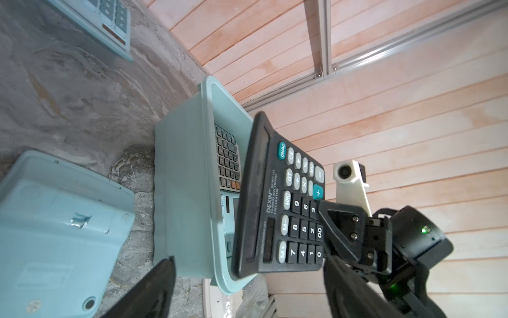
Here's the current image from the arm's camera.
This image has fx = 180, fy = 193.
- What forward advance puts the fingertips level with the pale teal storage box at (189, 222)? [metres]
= 0.113
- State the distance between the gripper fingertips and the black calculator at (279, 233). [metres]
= 0.071
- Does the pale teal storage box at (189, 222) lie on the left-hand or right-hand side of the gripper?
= left
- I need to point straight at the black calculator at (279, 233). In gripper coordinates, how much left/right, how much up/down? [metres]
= 0.027 right; 0.038 down
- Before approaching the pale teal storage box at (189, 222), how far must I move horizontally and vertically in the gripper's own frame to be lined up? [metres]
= 0.078 left; 0.083 down
